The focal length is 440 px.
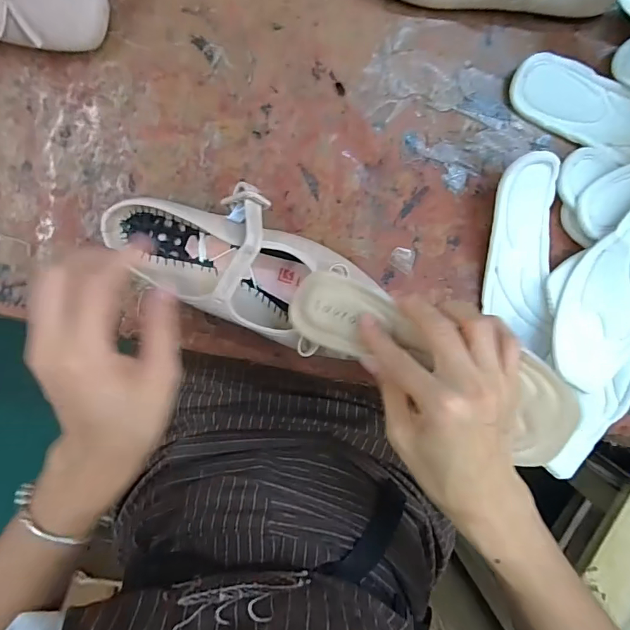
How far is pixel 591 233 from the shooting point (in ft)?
1.19

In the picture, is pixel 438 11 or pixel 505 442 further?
pixel 438 11

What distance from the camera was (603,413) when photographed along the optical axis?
38.6 cm

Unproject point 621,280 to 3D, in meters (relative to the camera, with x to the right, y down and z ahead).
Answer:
(0.250, -0.030, 0.358)

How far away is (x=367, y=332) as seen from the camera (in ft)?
1.00

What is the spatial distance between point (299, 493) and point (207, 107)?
33.2 cm

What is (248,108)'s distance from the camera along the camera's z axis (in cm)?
35.4

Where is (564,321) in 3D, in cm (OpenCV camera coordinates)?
(20.7, 0.4, 36.8)

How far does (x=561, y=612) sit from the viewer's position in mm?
293

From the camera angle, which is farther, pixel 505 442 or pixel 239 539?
pixel 239 539

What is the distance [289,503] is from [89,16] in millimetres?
408

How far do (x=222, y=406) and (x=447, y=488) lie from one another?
0.807ft

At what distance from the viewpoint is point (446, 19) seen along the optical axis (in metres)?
0.35

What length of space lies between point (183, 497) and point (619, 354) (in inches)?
15.28

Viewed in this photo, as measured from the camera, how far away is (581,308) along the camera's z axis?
0.37m

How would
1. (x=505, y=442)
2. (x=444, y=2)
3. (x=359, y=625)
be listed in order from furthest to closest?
(x=444, y=2) > (x=505, y=442) > (x=359, y=625)

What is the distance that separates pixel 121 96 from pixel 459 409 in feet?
1.15

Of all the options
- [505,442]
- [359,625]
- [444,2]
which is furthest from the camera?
[444,2]

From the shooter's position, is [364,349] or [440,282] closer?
[364,349]

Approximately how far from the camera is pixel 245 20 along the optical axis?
1.129 feet

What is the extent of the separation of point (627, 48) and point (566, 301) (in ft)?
0.69

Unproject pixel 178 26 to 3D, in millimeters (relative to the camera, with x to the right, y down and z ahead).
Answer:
(-111, -236, 343)

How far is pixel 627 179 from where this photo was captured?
352mm
